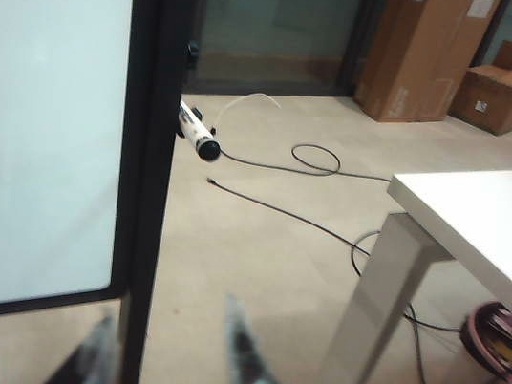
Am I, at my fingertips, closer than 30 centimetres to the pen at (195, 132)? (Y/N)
Y.
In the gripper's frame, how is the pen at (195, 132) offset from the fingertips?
0.6 centimetres to the left, 5.9 centimetres down and 19.5 centimetres forward.
